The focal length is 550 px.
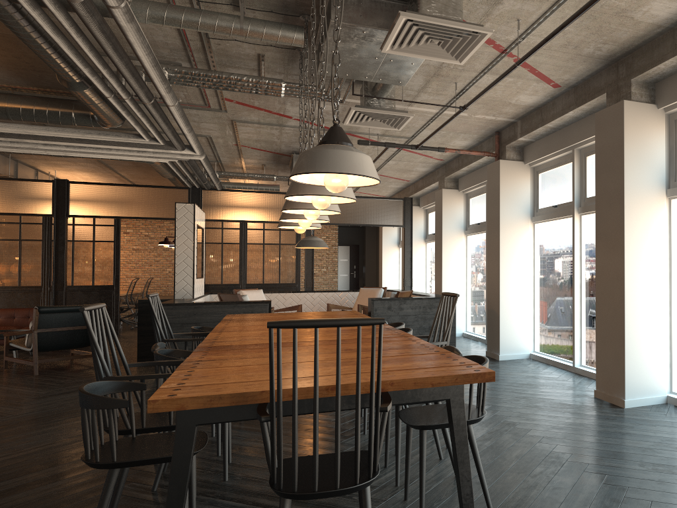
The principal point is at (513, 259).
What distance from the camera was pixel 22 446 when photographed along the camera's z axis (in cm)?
374

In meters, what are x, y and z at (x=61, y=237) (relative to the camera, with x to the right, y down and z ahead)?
(-7.60, -0.37, 9.26)

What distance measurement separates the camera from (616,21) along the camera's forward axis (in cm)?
424

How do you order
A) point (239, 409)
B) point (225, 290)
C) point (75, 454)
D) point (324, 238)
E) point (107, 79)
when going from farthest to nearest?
point (324, 238) → point (225, 290) → point (107, 79) → point (75, 454) → point (239, 409)

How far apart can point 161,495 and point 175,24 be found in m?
2.96

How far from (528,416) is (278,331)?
3085mm

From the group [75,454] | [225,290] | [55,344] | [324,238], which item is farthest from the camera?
[324,238]

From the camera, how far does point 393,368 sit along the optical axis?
2222 mm

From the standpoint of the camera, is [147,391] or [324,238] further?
[324,238]

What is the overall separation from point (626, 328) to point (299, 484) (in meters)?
3.38

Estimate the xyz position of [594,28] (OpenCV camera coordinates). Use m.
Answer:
(0.64, -1.83, 4.35)

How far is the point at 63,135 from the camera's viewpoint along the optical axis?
6222 millimetres

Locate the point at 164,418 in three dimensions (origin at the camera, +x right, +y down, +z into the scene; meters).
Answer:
(-1.71, 0.78, 2.70)

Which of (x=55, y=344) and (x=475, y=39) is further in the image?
(x=55, y=344)

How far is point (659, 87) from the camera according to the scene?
4.93 meters

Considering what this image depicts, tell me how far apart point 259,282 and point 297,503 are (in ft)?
31.6

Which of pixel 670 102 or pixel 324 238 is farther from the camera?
pixel 324 238

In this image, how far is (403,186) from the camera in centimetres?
1237

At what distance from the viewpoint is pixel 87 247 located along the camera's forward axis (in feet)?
33.7

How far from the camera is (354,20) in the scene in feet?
12.3

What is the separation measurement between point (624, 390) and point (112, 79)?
491 centimetres

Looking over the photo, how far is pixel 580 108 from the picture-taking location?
5.72 meters

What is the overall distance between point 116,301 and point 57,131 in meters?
5.45
